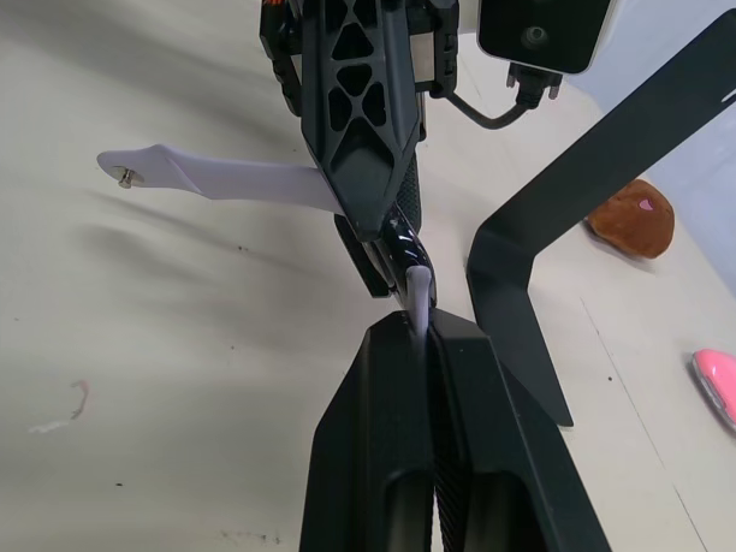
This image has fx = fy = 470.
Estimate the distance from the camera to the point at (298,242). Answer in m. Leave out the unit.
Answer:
0.219
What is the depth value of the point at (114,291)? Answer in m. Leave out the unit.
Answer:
0.156
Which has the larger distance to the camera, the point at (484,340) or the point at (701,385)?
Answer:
point at (701,385)
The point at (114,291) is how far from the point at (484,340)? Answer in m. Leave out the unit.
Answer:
0.130
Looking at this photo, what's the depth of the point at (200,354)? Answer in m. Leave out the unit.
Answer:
0.160
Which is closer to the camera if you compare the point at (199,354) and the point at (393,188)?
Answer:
point at (393,188)
